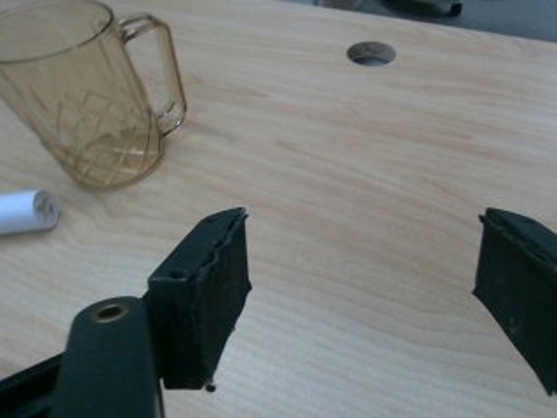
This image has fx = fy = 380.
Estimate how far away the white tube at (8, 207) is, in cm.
24.0
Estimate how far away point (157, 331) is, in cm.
6.7
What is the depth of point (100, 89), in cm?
22.6
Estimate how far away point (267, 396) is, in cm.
18.0
